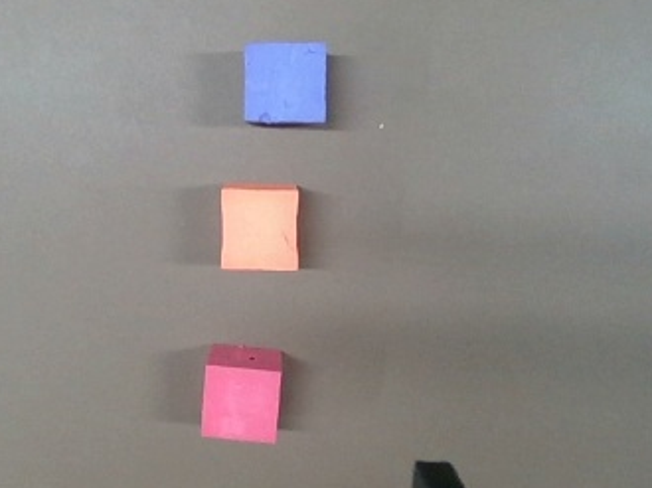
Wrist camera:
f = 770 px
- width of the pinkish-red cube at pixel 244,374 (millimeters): 59
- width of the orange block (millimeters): 54
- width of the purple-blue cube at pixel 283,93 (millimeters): 59
